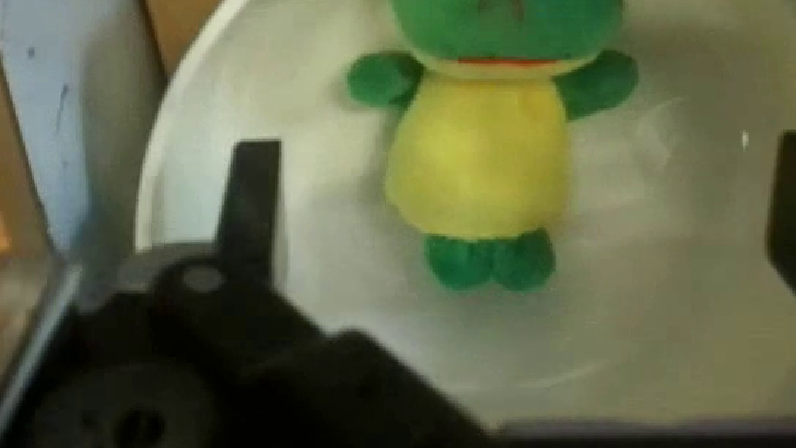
Please state how far the yellow-green belly at 483,141 has to travel left/right, up/down and forward/back, in directions relative to the camera, to get to the soft green-and-yellow plush toy at 509,9. I need it in inches.
right by 0.1 inches, then up by 0.9 inches, then back by 0.5 inches

Quick one: the yellow-green belly wider than 0.8 inches?
yes

